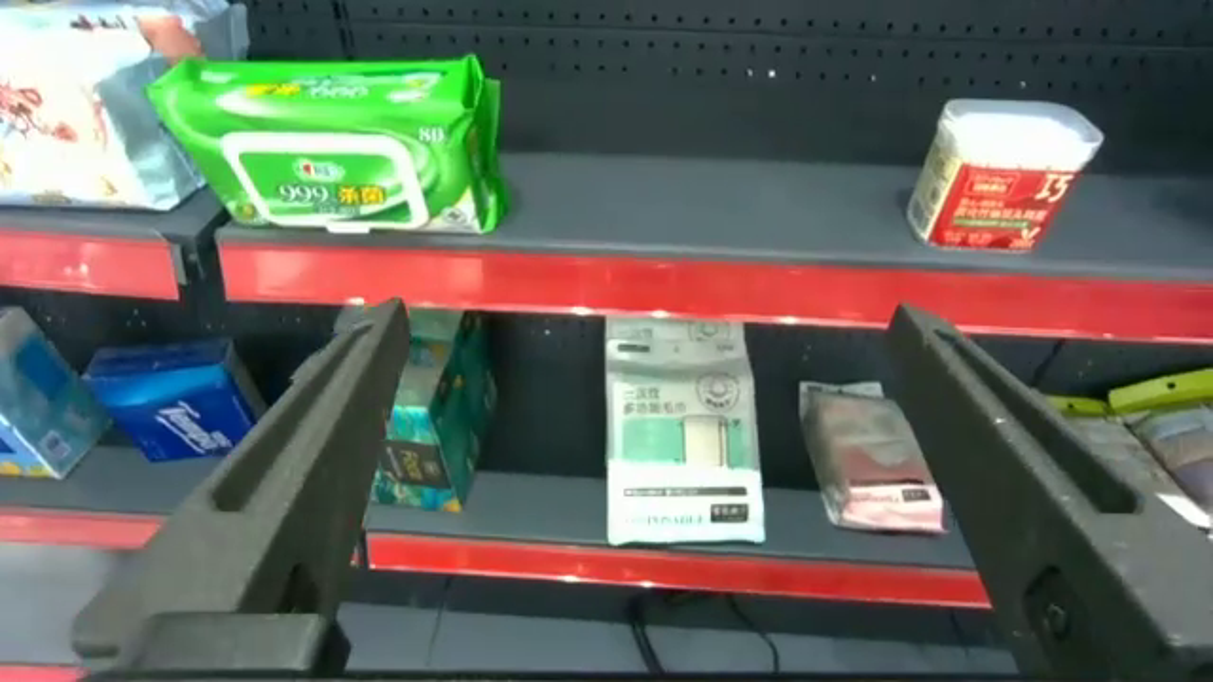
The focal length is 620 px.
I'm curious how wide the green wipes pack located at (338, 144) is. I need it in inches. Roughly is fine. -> 4 inches
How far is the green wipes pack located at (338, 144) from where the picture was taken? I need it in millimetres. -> I'd say 365 millimetres.
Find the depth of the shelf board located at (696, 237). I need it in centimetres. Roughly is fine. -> Approximately 42 centimetres.
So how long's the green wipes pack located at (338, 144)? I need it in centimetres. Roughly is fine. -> That's around 19 centimetres.
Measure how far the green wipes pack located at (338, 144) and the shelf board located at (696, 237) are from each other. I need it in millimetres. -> Best guess: 232 millimetres.
